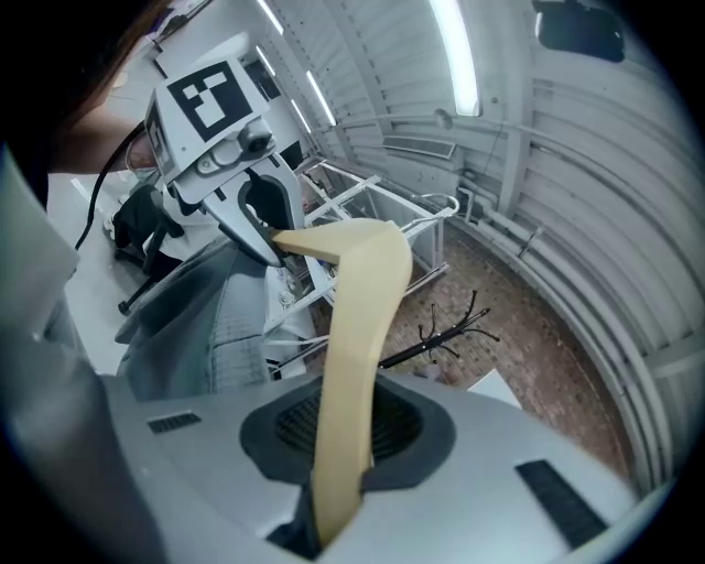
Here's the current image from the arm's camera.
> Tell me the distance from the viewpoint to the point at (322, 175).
2.752 m from the camera.
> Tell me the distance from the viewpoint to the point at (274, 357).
1.415 m from the camera.
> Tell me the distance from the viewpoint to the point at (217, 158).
0.094 m from the camera.
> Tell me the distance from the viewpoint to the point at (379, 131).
2.183 m from the camera.
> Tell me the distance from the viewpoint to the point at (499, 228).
1.149 m from the camera.
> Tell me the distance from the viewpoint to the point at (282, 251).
0.159 m from the camera.
